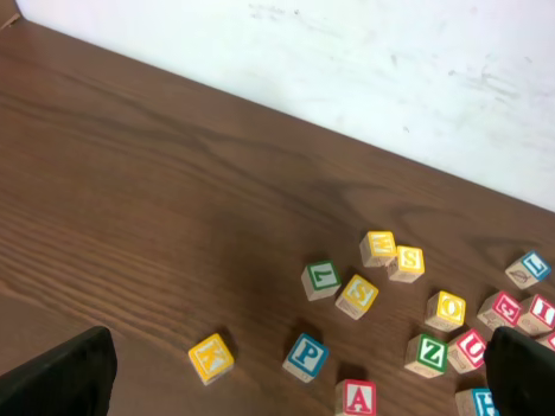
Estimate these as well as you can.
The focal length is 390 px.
Prompt: Determine the axial distance between the fingertips and the wooden block at (x=528, y=270). Round it.
Response: 12 in.

Prompt: Determine the axial distance between the fingertips and the cube at (x=359, y=294). Round it.
Response: 10 in.

Prompt: does the gripper need to shift right to line up with the cube at (x=359, y=294)
True or false?
Response: True.

Prompt: Operator question: is the wooden block at (x=528, y=270) to the gripper's left in this view? True or false?
Response: False.

